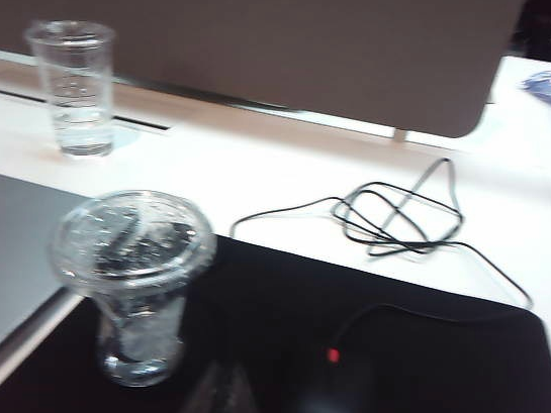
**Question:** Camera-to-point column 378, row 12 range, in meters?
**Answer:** 0.606

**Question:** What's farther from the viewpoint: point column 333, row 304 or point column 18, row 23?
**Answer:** point column 18, row 23

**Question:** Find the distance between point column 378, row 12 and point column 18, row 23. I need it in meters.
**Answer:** 0.629

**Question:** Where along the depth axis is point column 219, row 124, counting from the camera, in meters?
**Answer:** 0.698

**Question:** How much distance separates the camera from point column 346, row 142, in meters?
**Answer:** 0.676

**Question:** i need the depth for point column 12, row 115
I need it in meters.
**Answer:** 0.664

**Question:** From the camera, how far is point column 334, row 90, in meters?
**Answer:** 0.681

